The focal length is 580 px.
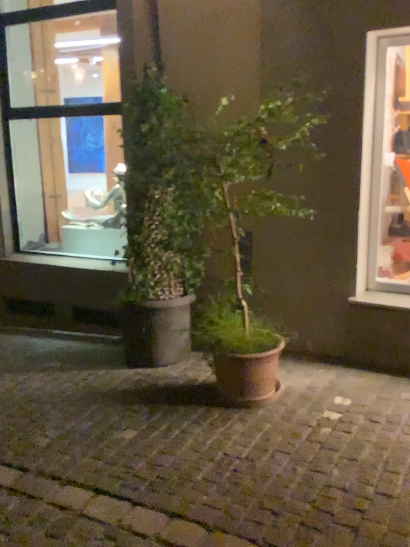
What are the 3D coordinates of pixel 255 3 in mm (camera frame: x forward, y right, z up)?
(4073, 354, 1892)

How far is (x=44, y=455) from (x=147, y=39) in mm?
3147

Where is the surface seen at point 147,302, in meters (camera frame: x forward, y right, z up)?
(4.25, -0.42, -0.22)

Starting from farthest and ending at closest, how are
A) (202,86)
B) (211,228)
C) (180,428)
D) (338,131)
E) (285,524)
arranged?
(202,86)
(338,131)
(211,228)
(180,428)
(285,524)

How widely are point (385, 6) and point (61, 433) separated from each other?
328cm

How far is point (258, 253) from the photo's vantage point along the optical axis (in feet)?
14.7

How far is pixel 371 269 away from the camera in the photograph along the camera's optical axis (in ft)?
13.7

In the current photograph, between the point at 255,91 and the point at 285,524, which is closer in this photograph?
the point at 285,524

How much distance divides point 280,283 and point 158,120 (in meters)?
1.50

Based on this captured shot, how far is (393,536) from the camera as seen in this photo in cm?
242

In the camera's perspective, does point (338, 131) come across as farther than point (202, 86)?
No

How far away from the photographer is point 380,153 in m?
4.09

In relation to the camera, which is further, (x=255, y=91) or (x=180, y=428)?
(x=255, y=91)

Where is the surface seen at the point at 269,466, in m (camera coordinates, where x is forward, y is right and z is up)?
(2.93, 0.32, -0.96)

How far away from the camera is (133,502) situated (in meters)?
2.72

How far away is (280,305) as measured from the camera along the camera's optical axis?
4436mm

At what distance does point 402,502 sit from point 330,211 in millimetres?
2101

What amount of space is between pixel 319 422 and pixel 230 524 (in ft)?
3.30

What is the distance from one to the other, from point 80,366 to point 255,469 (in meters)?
1.88

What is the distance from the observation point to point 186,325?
4.13 m

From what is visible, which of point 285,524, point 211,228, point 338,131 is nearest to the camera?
point 285,524

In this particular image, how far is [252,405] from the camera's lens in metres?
3.58

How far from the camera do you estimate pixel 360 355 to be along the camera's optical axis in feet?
13.6
